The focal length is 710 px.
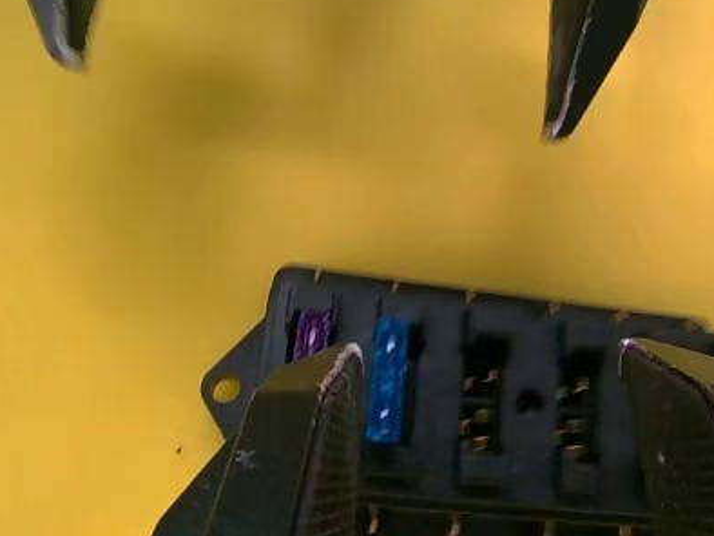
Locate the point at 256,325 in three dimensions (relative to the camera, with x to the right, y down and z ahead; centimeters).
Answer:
(-2.1, 1.2, 15.6)

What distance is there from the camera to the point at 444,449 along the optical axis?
128 mm

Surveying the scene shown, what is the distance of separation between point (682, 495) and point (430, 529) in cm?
6.6

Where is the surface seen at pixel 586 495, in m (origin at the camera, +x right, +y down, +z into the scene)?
(0.041, 0.041, 0.123)

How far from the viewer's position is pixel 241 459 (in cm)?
6.9

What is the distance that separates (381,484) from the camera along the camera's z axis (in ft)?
0.411

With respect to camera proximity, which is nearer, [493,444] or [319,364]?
[319,364]

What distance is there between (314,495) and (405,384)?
0.219 ft

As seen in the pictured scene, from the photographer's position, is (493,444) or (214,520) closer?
(214,520)

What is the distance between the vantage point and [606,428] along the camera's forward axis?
0.129 meters

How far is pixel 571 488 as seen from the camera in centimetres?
12.3

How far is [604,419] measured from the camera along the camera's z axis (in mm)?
130

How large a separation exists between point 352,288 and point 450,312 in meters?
0.019

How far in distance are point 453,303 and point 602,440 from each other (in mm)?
38

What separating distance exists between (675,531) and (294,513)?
0.146 ft

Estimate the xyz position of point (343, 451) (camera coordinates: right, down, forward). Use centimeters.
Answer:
(-0.1, 2.1, 8.0)

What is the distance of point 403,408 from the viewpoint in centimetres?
13.0

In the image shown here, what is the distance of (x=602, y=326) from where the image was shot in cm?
13.9

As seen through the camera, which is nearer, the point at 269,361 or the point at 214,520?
the point at 214,520

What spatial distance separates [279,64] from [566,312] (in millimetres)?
88

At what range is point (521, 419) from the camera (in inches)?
5.11

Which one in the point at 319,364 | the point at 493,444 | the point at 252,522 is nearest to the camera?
the point at 252,522

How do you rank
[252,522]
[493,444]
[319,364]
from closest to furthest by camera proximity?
[252,522] → [319,364] → [493,444]
